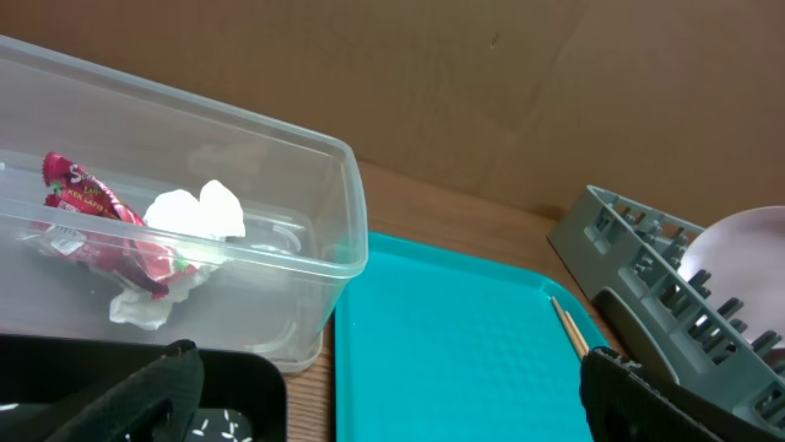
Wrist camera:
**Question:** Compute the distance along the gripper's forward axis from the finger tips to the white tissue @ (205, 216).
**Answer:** 215 mm

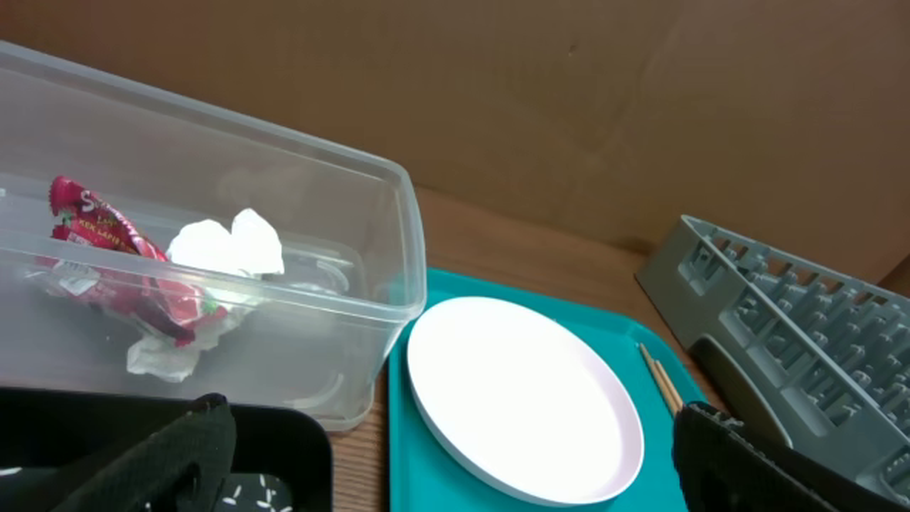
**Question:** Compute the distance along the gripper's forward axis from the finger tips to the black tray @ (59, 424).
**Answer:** 71 mm

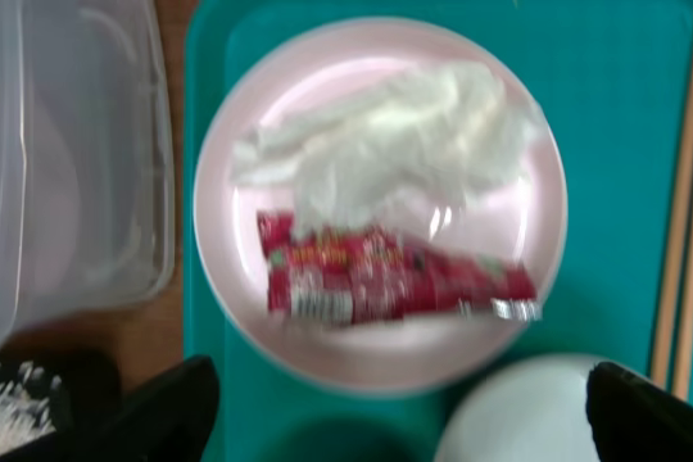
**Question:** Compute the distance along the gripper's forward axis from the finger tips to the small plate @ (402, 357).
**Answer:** 97 mm

